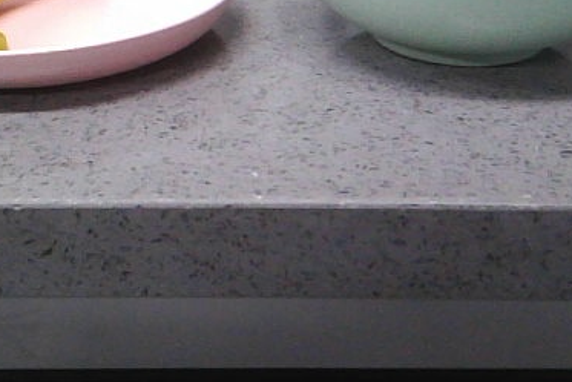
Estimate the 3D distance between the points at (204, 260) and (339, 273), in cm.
4.7
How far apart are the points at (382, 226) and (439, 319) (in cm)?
6.7
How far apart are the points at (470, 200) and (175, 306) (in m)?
0.120
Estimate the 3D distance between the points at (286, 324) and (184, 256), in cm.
6.1
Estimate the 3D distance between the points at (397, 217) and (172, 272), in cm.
8.0
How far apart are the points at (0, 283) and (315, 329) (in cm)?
11.9
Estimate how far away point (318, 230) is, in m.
0.254
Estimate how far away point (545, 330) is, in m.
0.296
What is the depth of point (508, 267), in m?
0.260
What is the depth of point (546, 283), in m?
0.262
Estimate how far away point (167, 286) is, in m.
0.264
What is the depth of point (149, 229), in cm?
25.4
